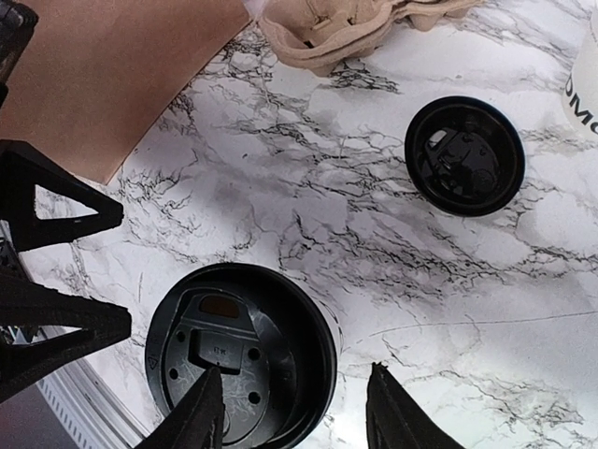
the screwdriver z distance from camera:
Not in frame
